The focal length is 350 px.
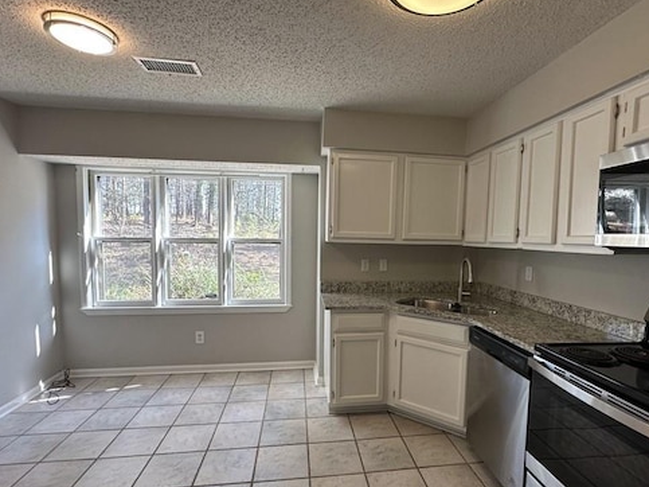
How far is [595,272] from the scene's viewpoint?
78.7 inches

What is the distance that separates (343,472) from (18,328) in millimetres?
2976

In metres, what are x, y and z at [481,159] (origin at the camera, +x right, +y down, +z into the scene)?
(1.29, -0.68, 2.81)

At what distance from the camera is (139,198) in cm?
377

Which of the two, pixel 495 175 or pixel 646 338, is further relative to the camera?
pixel 495 175

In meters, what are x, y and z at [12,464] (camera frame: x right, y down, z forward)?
(-1.95, 1.39, 2.22)

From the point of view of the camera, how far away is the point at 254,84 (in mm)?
2529

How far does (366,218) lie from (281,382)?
72.7 inches

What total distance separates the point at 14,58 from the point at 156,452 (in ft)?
8.64

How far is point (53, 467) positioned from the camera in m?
2.18

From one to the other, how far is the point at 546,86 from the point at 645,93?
0.67m

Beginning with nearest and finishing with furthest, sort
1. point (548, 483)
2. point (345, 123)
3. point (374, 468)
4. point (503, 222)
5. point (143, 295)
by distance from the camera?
point (548, 483) → point (374, 468) → point (503, 222) → point (345, 123) → point (143, 295)

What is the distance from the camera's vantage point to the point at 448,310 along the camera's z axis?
2855 millimetres

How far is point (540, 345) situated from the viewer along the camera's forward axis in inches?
62.5

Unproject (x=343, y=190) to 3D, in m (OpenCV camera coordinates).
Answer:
(0.17, -0.44, 2.97)

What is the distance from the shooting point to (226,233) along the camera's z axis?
12.6 ft

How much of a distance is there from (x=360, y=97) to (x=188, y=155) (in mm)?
1624

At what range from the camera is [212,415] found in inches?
110

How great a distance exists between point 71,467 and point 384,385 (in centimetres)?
216

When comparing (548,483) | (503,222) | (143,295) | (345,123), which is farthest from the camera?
(143,295)

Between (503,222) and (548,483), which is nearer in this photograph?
(548,483)

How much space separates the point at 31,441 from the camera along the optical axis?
2.46 metres

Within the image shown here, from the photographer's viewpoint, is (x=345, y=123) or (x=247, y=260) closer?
(x=345, y=123)
